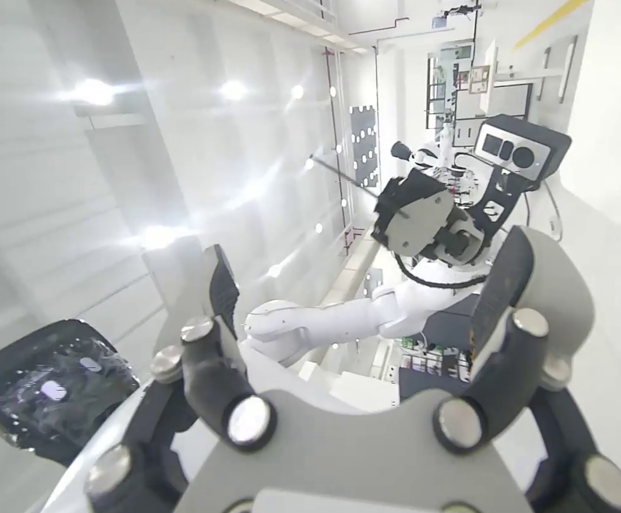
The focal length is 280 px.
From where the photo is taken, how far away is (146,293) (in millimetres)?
4159

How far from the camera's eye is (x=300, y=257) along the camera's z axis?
21.734 ft

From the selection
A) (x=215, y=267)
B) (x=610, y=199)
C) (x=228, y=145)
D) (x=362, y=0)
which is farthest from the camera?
(x=362, y=0)

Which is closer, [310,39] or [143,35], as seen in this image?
[143,35]

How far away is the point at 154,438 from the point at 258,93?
5.90 meters

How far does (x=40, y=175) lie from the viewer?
293.1 cm

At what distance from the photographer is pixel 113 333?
391.7 cm

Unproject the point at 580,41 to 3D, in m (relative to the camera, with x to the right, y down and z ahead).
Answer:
(1.973, -1.577, 1.564)

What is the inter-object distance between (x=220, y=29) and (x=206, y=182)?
2.50 metres

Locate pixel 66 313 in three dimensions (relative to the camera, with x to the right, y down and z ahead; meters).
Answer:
(-2.414, 0.534, 3.421)

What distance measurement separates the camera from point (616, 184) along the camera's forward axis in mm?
306

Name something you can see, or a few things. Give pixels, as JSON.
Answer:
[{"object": "zip tie", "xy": [341, 174]}]

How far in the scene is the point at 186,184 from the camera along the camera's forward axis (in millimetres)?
3941

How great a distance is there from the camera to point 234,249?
5.03m

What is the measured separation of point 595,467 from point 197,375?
10.0 centimetres

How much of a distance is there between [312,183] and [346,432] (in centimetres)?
697.2

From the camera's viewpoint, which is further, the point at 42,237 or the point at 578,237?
the point at 42,237

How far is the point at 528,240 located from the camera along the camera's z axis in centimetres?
8.3
